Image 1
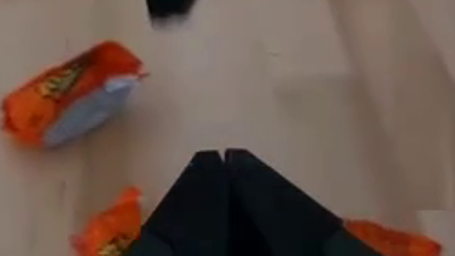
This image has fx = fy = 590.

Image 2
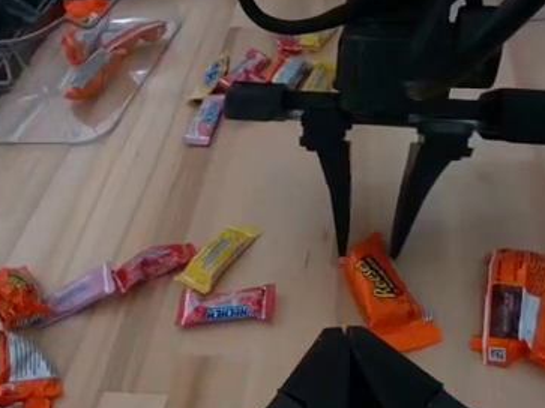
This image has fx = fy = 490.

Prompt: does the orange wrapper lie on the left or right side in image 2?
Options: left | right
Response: right

